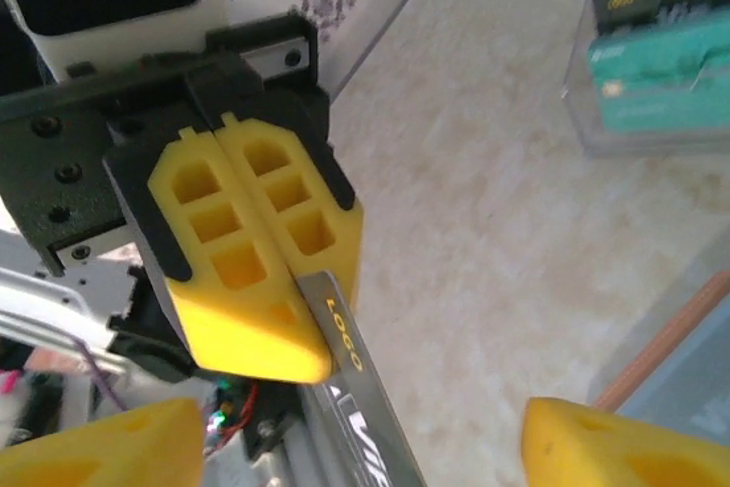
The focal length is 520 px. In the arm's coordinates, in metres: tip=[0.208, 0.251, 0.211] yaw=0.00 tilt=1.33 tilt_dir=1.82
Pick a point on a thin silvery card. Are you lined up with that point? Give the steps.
Thin silvery card: pixel (360, 424)
Going straight down, the gripper lands at: (401, 439)
Gap right in the image ≈ -0.016 m
Gap up in the image ≈ 0.010 m
Image right, in the arm's axes = (cos(yaw), sin(yaw)) = (cos(0.00), sin(0.00)) = (1.000, 0.000)
Image up, in the arm's axes = (-sin(yaw), cos(yaw)) = (0.000, 1.000)
Move = gap right * image right + gap up * image up = -0.016 * (1.000, 0.000) + 0.010 * (0.000, 1.000) = (-0.016, 0.010) m
New position = tip + move = (0.208, 0.251) + (-0.016, 0.010) = (0.192, 0.261) m
Distance to move = sqrt((-0.016)^2 + 0.010^2) = 0.019 m
Lined up (within 0.02 m)? 0.019 < 0.02, so yes
